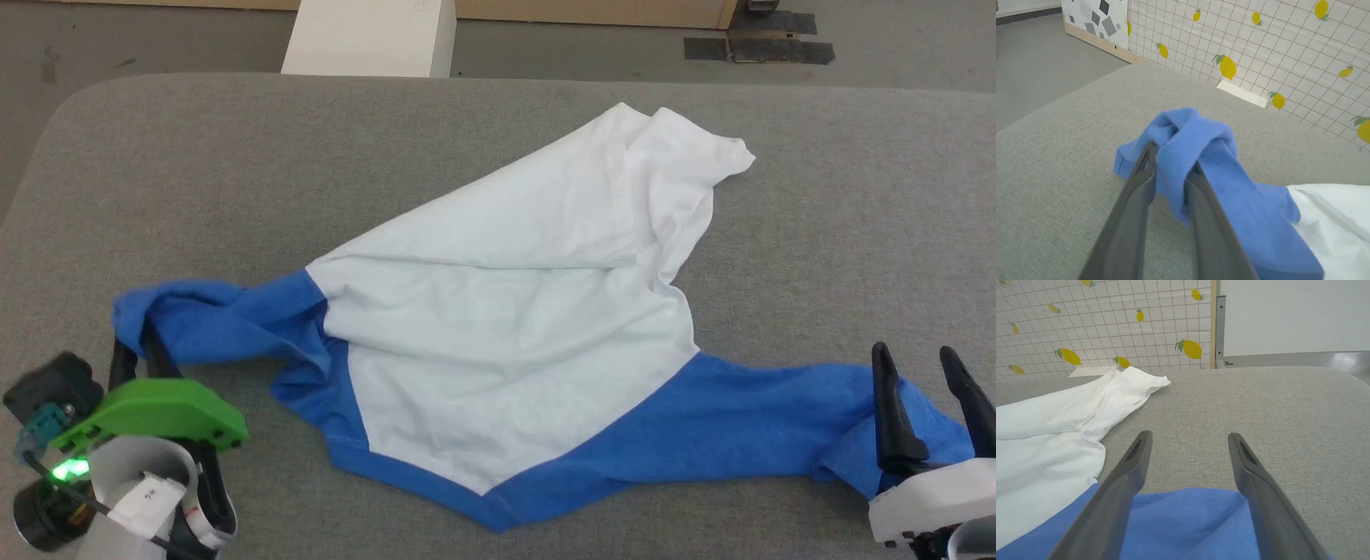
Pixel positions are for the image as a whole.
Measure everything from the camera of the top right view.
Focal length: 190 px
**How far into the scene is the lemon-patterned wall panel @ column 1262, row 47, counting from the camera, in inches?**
Roughly 31.1 in

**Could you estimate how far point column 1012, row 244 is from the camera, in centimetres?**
Roughly 16.3 cm

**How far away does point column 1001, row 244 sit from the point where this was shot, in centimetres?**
Roughly 16.1 cm

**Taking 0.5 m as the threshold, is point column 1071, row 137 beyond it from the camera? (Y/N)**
N

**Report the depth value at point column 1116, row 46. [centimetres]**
Roughly 111.5 cm

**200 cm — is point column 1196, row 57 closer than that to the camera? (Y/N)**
Y

